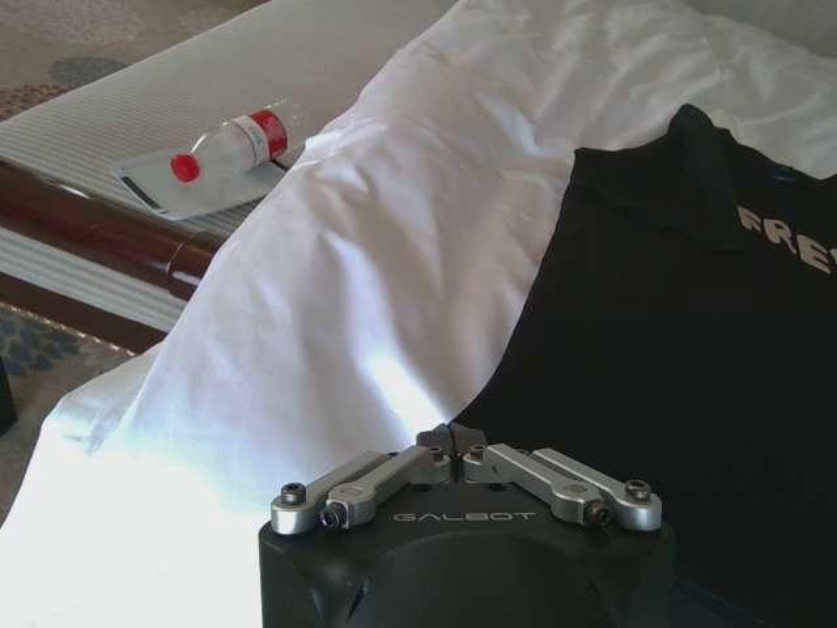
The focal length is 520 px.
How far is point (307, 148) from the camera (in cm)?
47.8
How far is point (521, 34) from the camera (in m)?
0.765
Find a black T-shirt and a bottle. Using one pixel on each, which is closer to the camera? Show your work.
Black T-shirt: at (680, 340), depth ≈ 39.4 cm
Bottle: at (237, 143), depth ≈ 65.0 cm
Comparison: 39.4 < 65.0
Closer to the camera: black T-shirt
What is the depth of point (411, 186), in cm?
40.3
